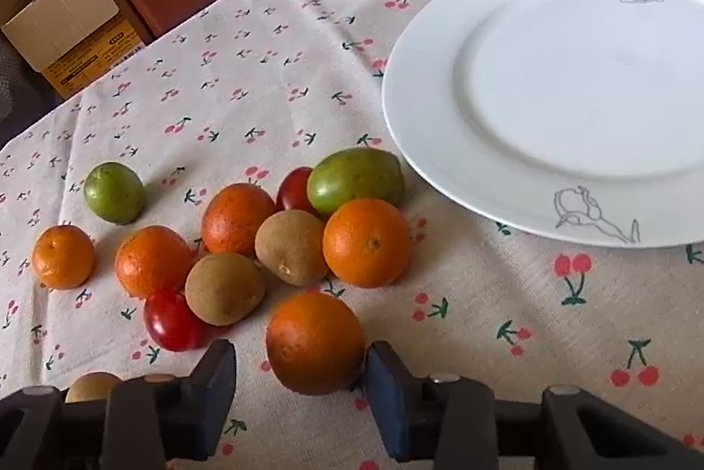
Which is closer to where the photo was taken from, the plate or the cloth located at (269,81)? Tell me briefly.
The plate sits closer.
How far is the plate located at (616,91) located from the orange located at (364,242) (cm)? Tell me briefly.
They're about 12.0 cm apart.
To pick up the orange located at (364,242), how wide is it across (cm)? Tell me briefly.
Around 2.8 cm across.
